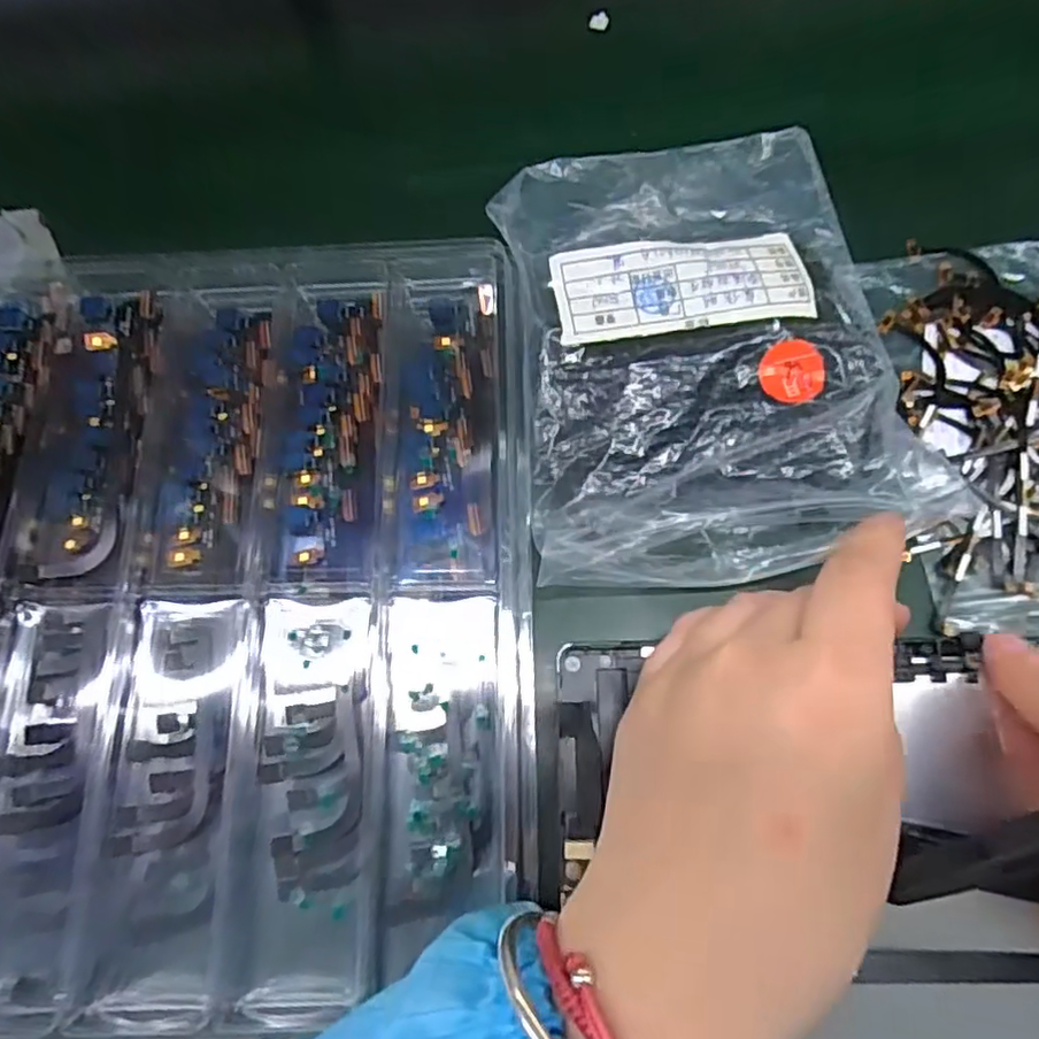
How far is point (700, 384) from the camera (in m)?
0.245
